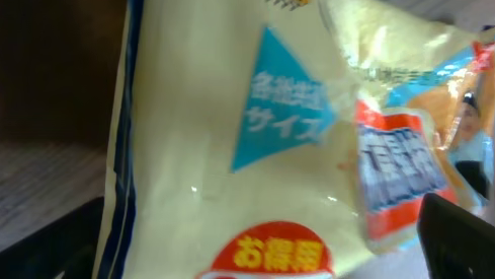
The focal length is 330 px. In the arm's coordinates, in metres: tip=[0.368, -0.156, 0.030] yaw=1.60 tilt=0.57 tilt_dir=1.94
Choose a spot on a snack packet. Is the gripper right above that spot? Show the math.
Snack packet: at (259, 50)
Going straight down, the gripper lands at: (265, 213)
Gap right in the image ~ 0.002 m
Gap up in the image ~ 0.047 m
Image right, in the arm's axes = (cos(yaw), sin(yaw)) = (cos(1.60), sin(1.60)) = (-0.029, 1.000)
Image up, in the arm's axes = (-sin(yaw), cos(yaw)) = (-1.000, -0.029)
Move = gap right * image right + gap up * image up = 0.002 * (-0.029, 1.000) + 0.047 * (-1.000, -0.029) = (-0.047, 0.001) m
Goal = tip + move = (0.368, -0.156) + (-0.047, 0.001) = (0.321, -0.155) m
Distance to move = sqrt((-0.047)**2 + 0.001**2) = 0.047 m
Lined up (within 0.02 m)? 0.047 >= 0.02, so no
